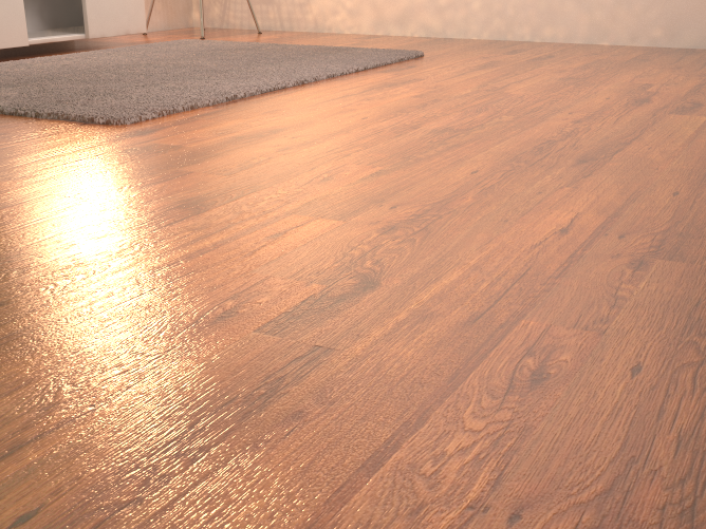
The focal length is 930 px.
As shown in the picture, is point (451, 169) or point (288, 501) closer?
point (288, 501)

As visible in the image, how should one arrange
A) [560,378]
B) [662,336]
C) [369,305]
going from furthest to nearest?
[369,305] → [662,336] → [560,378]

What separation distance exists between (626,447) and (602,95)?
2397 millimetres

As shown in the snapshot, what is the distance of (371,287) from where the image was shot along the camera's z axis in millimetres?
1273

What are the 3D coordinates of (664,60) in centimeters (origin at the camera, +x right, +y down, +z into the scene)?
(130, -84, 409)

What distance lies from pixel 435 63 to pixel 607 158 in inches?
75.6

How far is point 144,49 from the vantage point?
4.27 metres

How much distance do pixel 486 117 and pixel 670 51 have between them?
2.22m

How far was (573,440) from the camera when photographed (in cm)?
86

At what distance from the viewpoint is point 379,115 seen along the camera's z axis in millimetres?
2673

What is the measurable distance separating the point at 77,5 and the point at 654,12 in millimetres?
2813

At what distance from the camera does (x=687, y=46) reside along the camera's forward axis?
4.63 meters

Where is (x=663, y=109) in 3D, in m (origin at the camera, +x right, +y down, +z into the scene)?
(0.90, -0.44, 2.81)

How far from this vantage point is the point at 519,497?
0.76 meters

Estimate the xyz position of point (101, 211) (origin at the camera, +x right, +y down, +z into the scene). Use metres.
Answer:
(-0.44, -0.09, 1.65)

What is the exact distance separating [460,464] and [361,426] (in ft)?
0.37

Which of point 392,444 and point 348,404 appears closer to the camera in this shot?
point 392,444

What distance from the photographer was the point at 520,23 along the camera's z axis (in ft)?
16.3

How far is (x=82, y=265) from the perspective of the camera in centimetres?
135

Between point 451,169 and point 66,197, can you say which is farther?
point 451,169

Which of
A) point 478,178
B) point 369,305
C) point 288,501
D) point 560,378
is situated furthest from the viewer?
point 478,178

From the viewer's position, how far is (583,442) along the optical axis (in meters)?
0.86

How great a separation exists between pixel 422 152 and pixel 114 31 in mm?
2804
